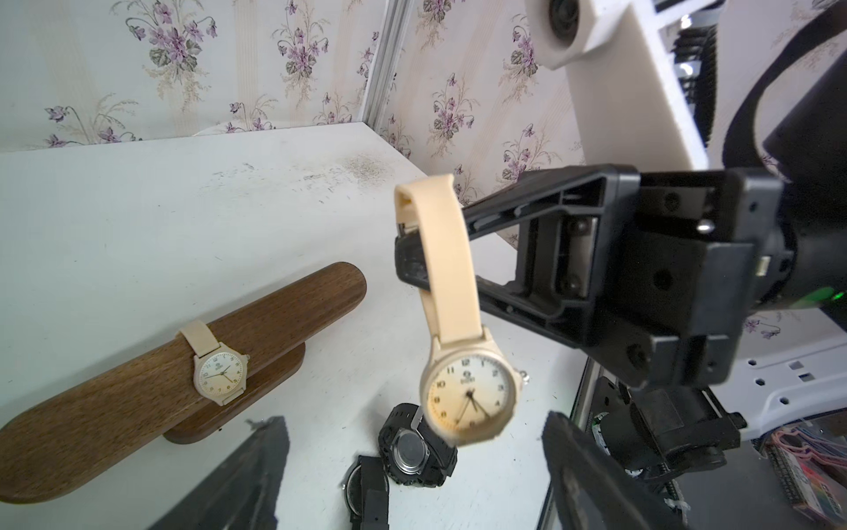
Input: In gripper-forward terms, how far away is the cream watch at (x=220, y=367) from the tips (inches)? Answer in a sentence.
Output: Depth-wise, along the approach, the cream watch at (x=220, y=367) lies in front of the fingers by 3.7 inches.
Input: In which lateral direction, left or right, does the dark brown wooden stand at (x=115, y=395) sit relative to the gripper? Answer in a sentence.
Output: For alignment with the dark brown wooden stand at (x=115, y=395), the direction of travel is left.
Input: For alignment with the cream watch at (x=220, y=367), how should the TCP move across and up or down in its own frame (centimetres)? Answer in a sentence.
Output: Aligning the claw with the cream watch at (x=220, y=367) in the gripper's frame takes 14.1 centimetres to the left and 7.1 centimetres down.
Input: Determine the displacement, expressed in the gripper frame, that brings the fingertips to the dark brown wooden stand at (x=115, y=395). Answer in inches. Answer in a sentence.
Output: The fingertips will meet the dark brown wooden stand at (x=115, y=395) after a gripper-frame move of 7.4 inches to the left, 2.5 inches down and 2.6 inches forward.
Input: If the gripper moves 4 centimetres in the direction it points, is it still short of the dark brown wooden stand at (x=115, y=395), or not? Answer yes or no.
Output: Yes
